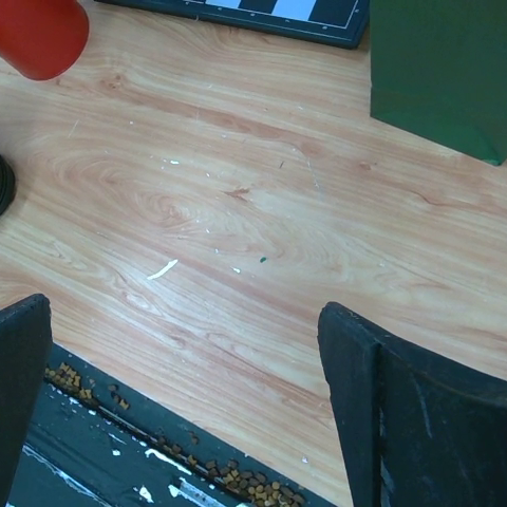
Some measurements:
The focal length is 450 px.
Side of the red cup at pixel (33, 31) with respect to the end effector: left or right? Tell me briefly. From the hand's current position, the red cup at pixel (33, 31) is to the left.
Would the hand remain short of the red cup at pixel (33, 31) following a 20 centimeters forward move along its axis? yes
